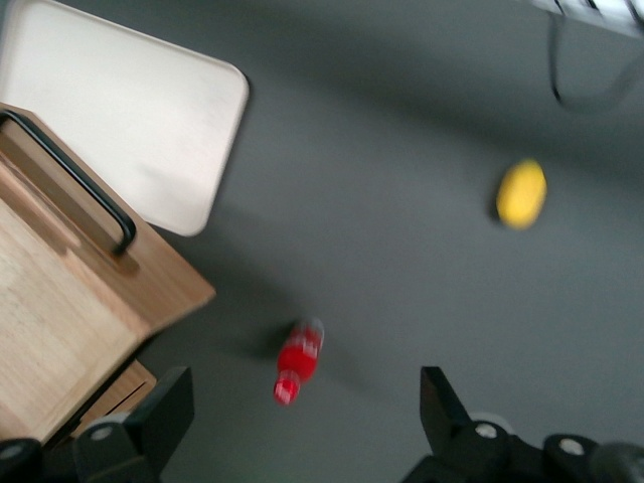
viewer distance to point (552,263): 580 millimeters.
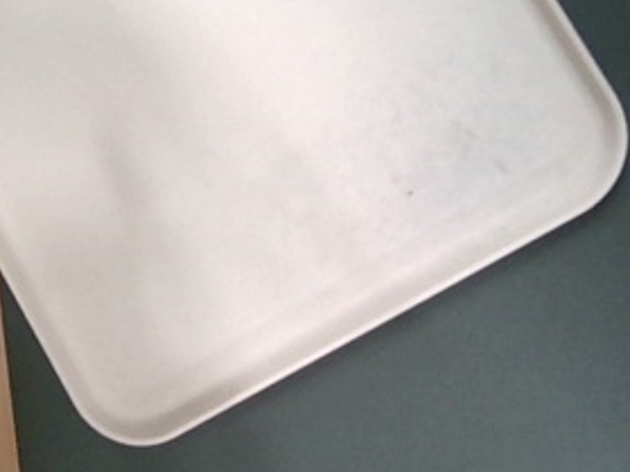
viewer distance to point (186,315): 402 millimeters.
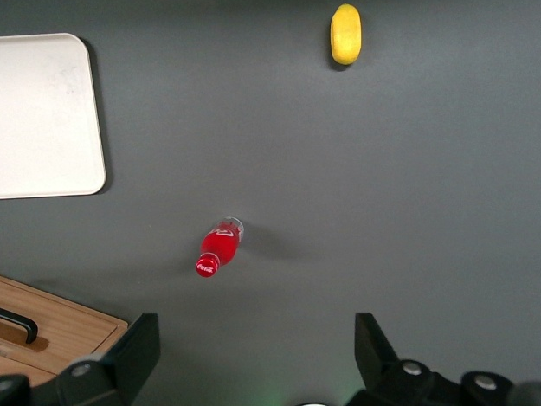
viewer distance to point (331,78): 566 millimeters.
